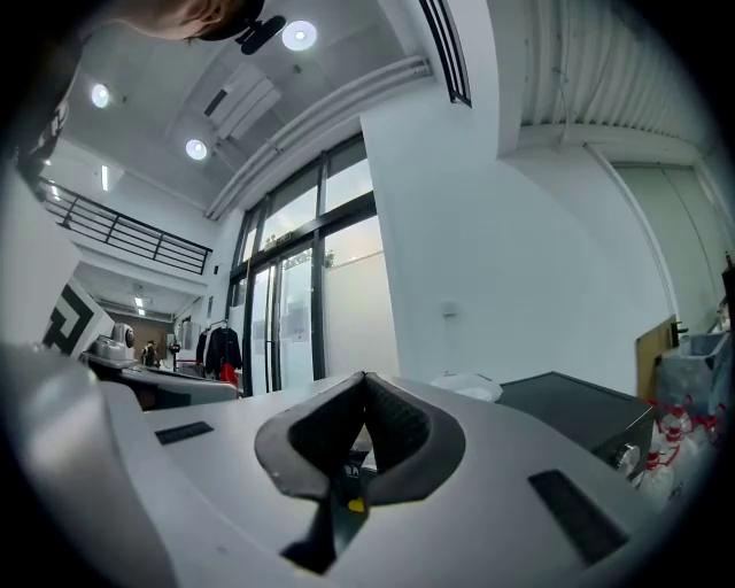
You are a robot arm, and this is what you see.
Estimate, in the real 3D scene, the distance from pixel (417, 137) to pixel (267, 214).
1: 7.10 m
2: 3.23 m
2
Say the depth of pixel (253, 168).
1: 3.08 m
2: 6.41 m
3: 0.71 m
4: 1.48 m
1
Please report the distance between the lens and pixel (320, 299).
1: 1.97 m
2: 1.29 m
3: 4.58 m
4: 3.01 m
1
